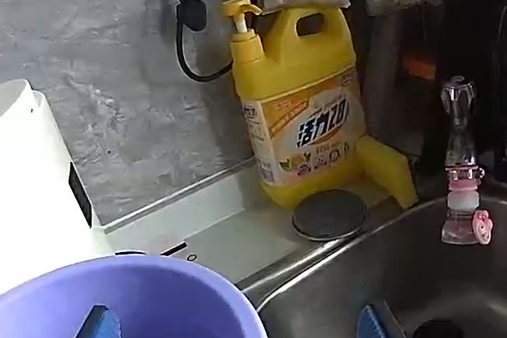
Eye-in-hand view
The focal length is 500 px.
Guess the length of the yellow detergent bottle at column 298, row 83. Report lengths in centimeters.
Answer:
20.9 centimeters, roughly.
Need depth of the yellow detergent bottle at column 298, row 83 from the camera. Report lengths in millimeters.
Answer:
Roughly 521 millimeters.
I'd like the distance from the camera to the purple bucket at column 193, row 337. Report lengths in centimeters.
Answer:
The depth is 27.6 centimeters.
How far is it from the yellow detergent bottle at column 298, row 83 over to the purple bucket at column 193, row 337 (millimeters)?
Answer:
approx 324 millimeters
